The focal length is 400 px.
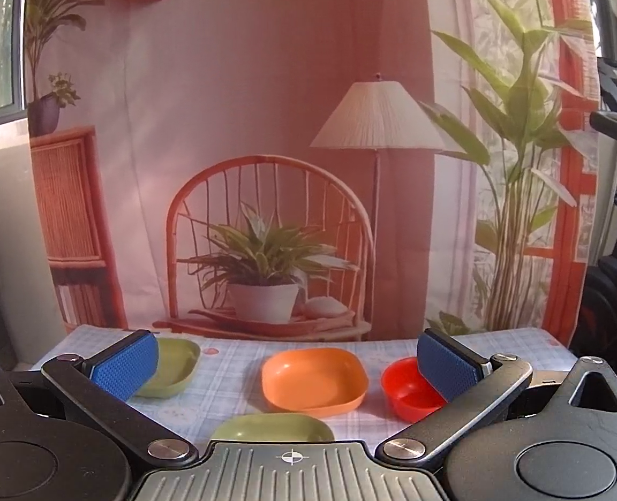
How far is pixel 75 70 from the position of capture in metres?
0.67

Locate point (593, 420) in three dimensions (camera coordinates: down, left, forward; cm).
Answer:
(3.3, -5.5, 5.7)

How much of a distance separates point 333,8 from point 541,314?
770 mm

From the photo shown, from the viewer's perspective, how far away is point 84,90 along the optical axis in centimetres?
68.3

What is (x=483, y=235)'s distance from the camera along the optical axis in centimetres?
75.2

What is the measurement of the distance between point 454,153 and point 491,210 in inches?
5.51

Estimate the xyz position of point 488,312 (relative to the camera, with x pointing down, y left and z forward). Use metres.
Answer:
(0.138, -0.395, 0.807)

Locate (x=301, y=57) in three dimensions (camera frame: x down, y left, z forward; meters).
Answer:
(-0.343, 0.010, 0.655)

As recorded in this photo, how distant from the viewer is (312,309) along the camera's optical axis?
2.690 feet

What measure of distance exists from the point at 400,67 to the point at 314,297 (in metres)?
0.48

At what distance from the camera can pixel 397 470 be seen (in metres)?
0.06

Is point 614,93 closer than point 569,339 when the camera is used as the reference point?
Yes

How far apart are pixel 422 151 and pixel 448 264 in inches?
9.26

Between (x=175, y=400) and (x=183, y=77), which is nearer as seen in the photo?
(x=175, y=400)

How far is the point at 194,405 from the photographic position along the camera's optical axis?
0.54 m

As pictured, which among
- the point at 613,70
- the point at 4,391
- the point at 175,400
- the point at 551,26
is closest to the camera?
the point at 4,391

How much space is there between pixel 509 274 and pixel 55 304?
4.834 feet

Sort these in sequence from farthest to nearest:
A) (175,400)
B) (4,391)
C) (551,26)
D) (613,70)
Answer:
(613,70) → (551,26) → (175,400) → (4,391)

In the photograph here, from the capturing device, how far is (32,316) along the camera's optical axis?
1.31 meters

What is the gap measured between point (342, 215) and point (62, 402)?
27.49 inches

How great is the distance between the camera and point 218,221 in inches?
30.05

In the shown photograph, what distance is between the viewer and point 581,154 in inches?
26.83

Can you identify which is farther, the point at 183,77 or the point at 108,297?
the point at 108,297
